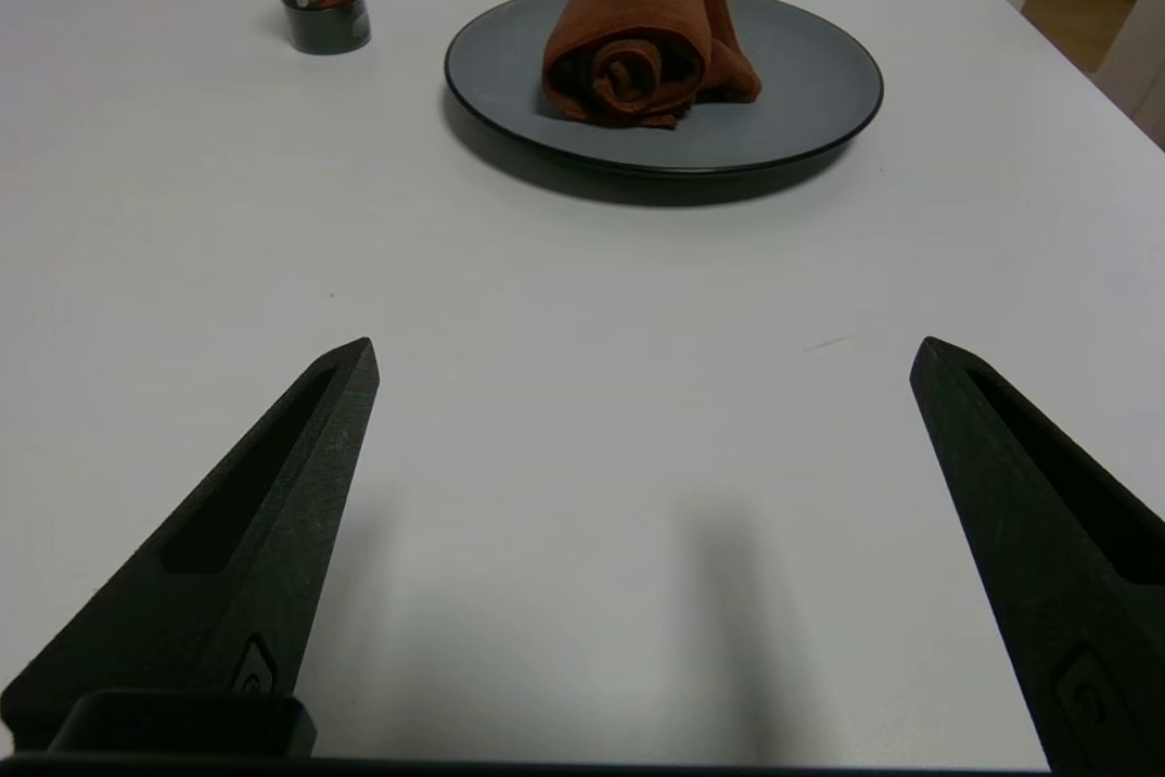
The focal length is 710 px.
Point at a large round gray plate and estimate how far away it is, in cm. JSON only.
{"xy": [815, 107], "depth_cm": 35.6}
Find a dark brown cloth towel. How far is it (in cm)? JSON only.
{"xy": [641, 56], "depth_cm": 31.2}
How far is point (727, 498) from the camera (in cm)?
20.0
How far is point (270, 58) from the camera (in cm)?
41.6
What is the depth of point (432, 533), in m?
0.189
